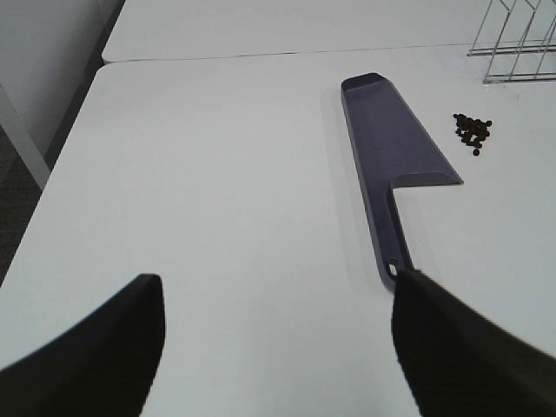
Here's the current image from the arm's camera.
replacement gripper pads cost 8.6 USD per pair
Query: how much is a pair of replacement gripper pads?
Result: 8.6 USD
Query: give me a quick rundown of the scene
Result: A white table with a dark grey-purple dustpan lying on its right half and a small pile of dark bean-like bits to the right of it. Part of a white wire rack shows in the top right corner, and two dark gripper fingertips poke in at the bottom.
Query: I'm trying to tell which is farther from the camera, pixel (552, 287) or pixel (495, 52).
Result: Pixel (495, 52)
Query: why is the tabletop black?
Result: It isn't, the tabletop is white
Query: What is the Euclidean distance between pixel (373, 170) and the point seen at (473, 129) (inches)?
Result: About 5.8 in
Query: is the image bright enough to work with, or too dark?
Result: Bright enough, evenly lit
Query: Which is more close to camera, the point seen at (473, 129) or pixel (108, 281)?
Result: Pixel (108, 281)
